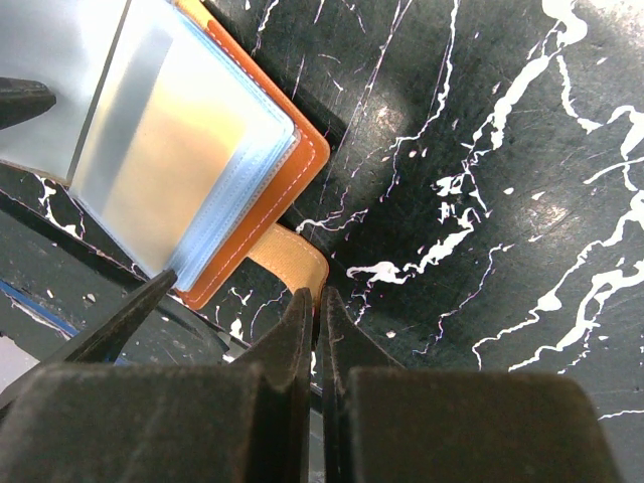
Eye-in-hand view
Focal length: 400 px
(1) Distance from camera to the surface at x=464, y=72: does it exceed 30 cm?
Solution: no
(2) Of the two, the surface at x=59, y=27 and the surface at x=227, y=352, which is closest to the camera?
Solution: surface at x=59, y=27
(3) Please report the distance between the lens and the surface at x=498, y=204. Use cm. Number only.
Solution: 12.5
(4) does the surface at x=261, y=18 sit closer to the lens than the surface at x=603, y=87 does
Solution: no
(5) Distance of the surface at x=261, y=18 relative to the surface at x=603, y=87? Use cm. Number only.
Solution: 9.9
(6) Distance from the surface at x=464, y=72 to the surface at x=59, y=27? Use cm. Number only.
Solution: 13.1
